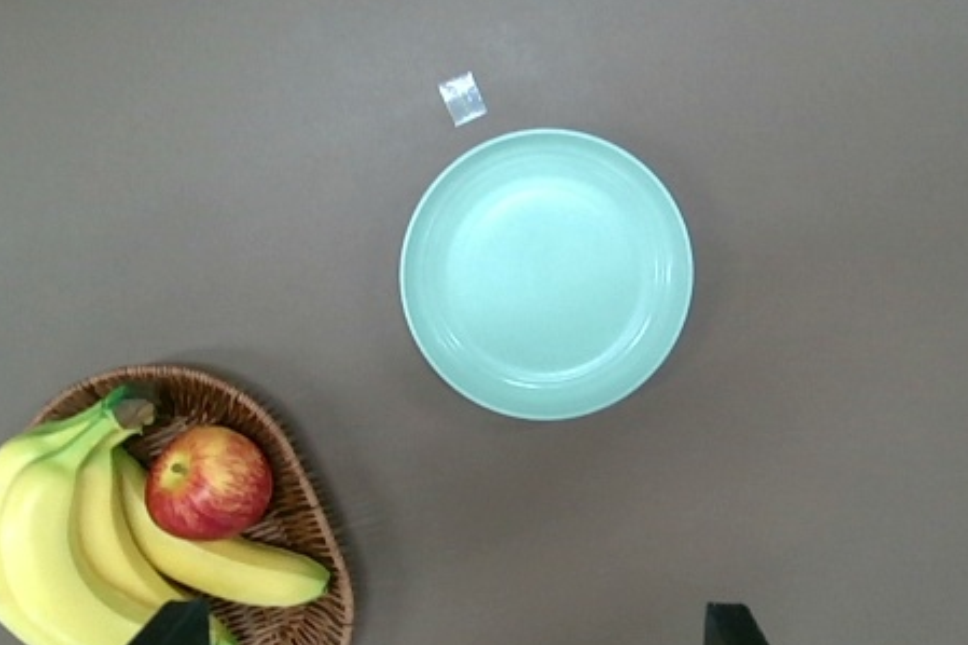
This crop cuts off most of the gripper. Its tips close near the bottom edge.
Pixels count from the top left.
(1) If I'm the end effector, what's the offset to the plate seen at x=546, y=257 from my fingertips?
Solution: Right: 1.3 inches, up: 2.3 inches and forward: 16.8 inches.
